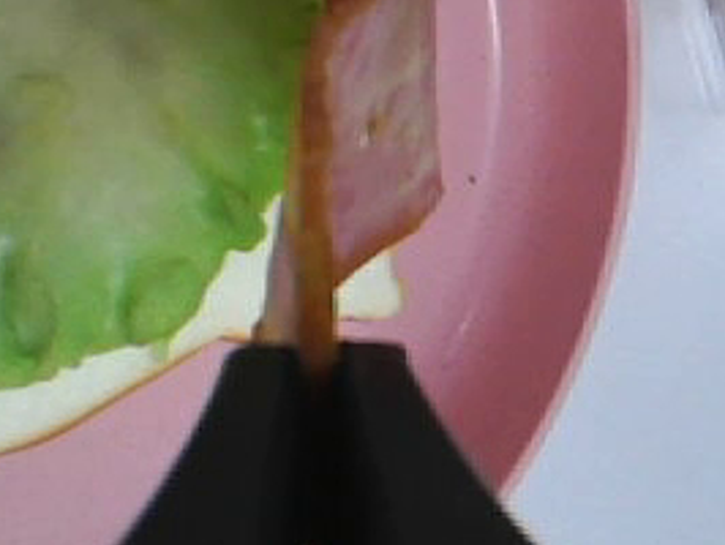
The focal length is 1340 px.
**Question:** Tell me if the point at 121,265 is farther away than the point at 554,290. (Y/N)
**Answer:** N

**Question:** Estimate the true distance between the point at 554,290 and the point at 614,34. [m] A rough figure will do.
**Answer:** 0.05 m

**Question:** Identify whichever of the point at 685,339 and the point at 486,123 lies farther from the camera.
**Answer:** The point at 685,339

**Question:** between the point at 614,34 and the point at 625,361 which is further from camera
**Answer:** The point at 625,361

**Question:** From the camera, how far is the point at 156,480? [m] A rough figure will do.
**Answer:** 0.25 m

**Question:** I want to know how far the point at 685,339 is from the point at 156,480. [m] A rough figure will do.
**Answer:** 0.14 m

